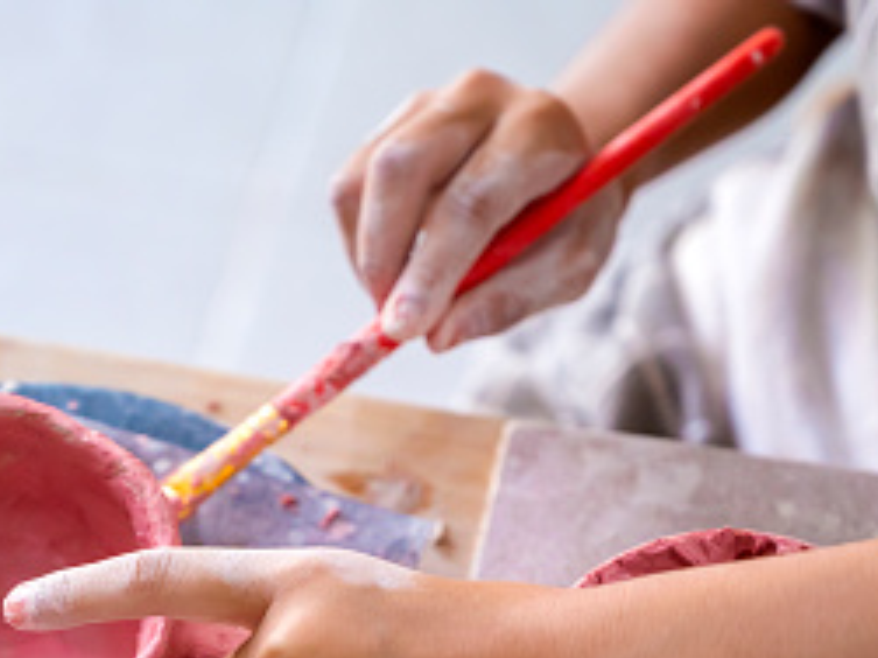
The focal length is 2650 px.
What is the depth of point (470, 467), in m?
0.753
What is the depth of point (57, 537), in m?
0.687
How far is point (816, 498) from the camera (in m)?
0.726
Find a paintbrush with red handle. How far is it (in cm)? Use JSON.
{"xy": [487, 260], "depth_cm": 73.5}
